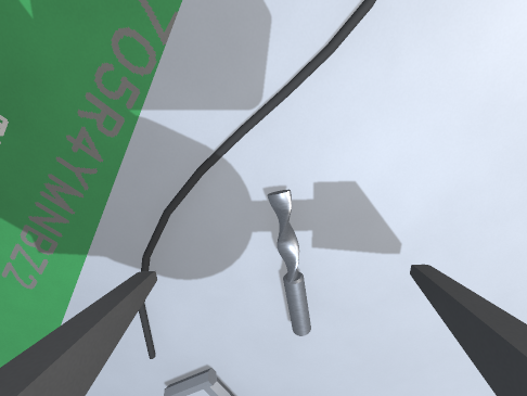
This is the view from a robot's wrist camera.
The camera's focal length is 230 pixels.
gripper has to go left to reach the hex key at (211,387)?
Yes
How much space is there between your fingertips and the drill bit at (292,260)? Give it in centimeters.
0.7 cm
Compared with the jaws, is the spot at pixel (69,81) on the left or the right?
Left
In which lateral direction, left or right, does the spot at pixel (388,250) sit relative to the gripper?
Right
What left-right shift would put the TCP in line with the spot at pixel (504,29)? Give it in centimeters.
7.4 cm to the right
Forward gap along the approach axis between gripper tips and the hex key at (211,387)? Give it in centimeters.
0.7 cm
